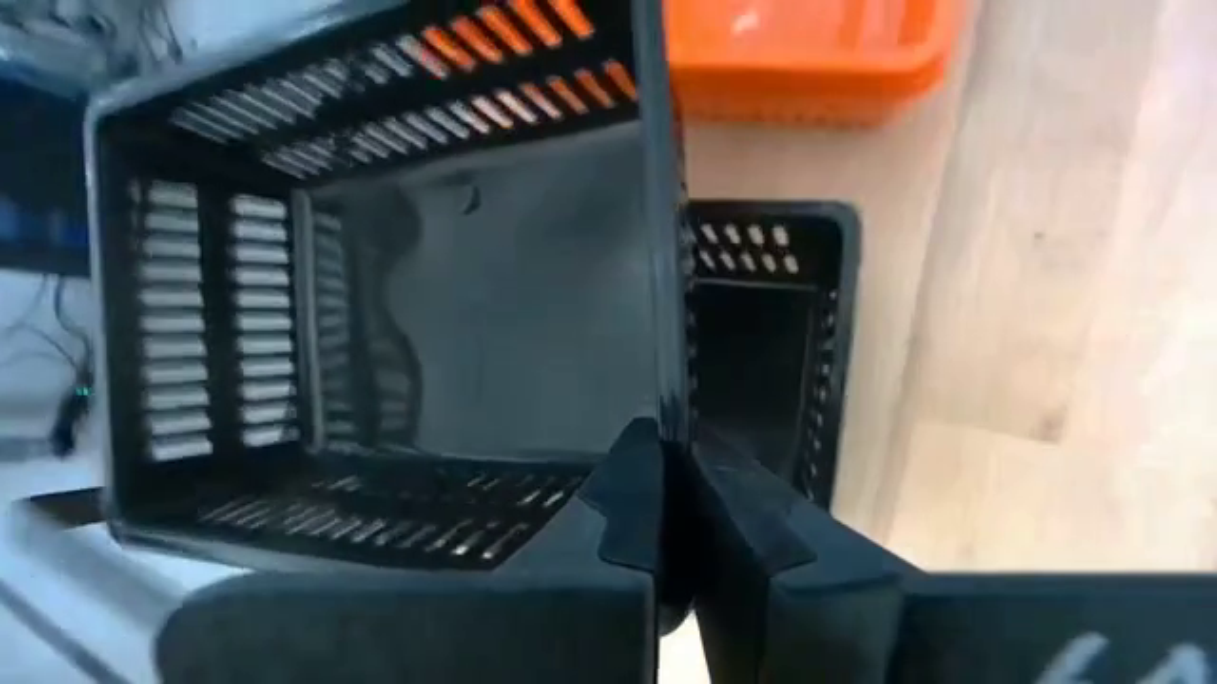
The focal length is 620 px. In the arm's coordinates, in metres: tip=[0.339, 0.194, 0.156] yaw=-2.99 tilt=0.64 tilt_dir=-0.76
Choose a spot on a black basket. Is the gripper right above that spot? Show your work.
Black basket: pixel (780, 329)
Where the gripper would land: (791, 445)
Gap right in the image ≈ -0.002 m
Gap up in the image ≈ 0.043 m
Image right, in the arm's axes = (cos(yaw), sin(yaw)) = (cos(-2.99), sin(-2.99)) = (-0.989, -0.151)
Image up, in the arm's axes = (-sin(yaw), cos(yaw)) = (0.151, -0.989)
Move = gap right × image right + gap up × image up = -0.002 × (-0.989, -0.151) + 0.043 × (0.151, -0.989) = (0.008, -0.042) m
Target = tip + move = (0.339, 0.194) + (0.008, -0.042) = (0.347, 0.152) m
Distance to move = √(0.008² + (-0.042)²) = 0.043 m
Lined up (within 0.02 m)? 0.043 ≥ 0.02, so no
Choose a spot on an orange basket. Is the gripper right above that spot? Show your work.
Orange basket: pixel (780, 59)
Where the gripper would land: (791, 445)
Gap right in the image ≈ 0.012 m
Gap up in the image ≈ 0.117 m
Image right, in the arm's axes = (cos(yaw), sin(yaw)) = (cos(-2.99), sin(-2.99)) = (-0.989, -0.151)
Image up, in the arm's axes = (-sin(yaw), cos(yaw)) = (0.151, -0.989)
Move = gap right × image right + gap up × image up = 0.012 × (-0.989, -0.151) + 0.117 × (0.151, -0.989) = (0.006, -0.118) m
Target = tip + move = (0.339, 0.194) + (0.006, -0.118) = (0.345, 0.076) m
Distance to move = √(0.006² + (-0.118)²) = 0.118 m
Lined up (within 0.02 m)? 0.118 ≥ 0.02, so no
